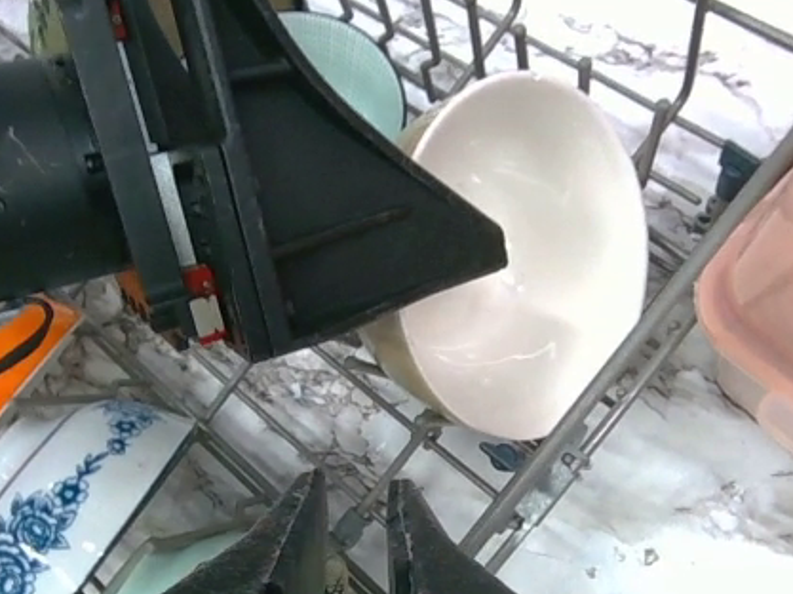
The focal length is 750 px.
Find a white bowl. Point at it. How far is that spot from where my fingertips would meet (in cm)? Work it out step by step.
Where the fingertips would meet: pixel (355, 497), depth: about 14.9 cm
White bowl: pixel (499, 351), depth: about 24.8 cm
Forward = object depth - fingertip depth = 24.8 - 14.9 = 9.9 cm
Right of the fingertips: about 4.4 cm
Down from the fingertips: about -3.5 cm
Straight-line distance = sqrt(forward^2 + right^2 + down^2) = sqrt(9.9^2 + 4.4^2 + (-3.5)^2) = 11.4 cm
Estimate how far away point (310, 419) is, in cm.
37.8
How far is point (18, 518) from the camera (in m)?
0.259
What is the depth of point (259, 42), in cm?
16.5
